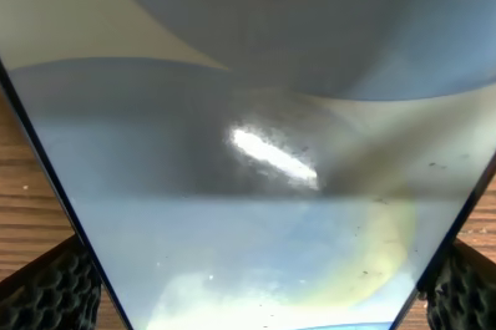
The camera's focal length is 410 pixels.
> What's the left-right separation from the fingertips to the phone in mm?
right 14
